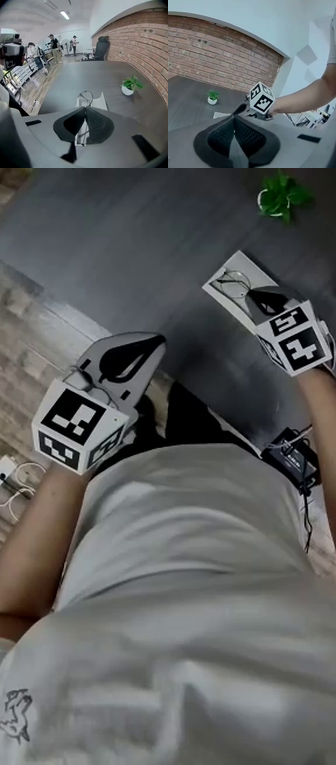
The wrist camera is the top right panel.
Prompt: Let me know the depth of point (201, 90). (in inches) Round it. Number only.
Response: 21

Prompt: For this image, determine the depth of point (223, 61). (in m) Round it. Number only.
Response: 0.74

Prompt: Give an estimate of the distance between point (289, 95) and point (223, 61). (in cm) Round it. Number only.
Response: 71

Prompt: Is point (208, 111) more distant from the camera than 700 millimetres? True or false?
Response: False.

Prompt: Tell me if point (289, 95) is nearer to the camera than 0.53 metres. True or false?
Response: True.

